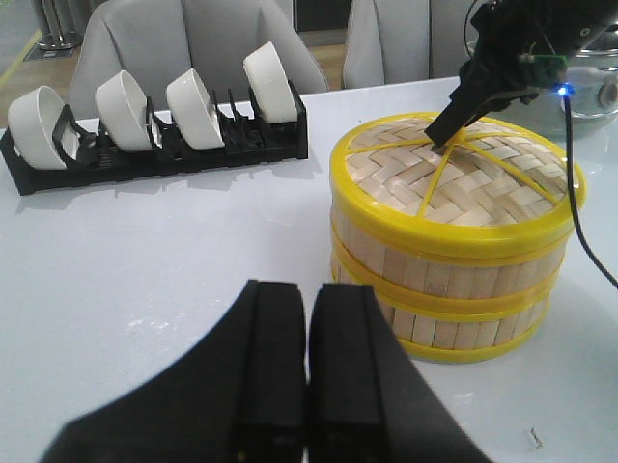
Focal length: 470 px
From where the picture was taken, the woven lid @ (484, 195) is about 14.8 inches away.
